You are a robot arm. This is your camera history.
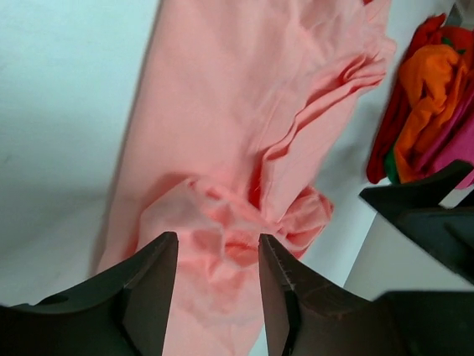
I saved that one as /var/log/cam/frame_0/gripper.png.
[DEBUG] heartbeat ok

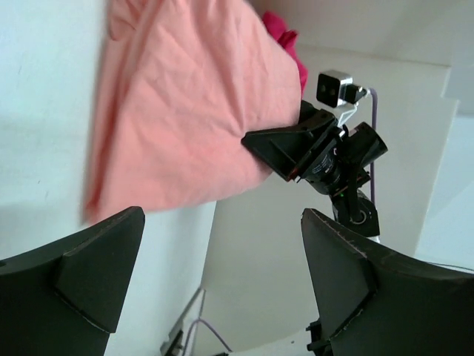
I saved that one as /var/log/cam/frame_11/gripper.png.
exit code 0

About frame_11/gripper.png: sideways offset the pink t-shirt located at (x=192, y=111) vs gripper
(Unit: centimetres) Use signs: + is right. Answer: -3
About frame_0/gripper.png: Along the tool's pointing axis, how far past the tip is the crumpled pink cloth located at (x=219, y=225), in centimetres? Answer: 3
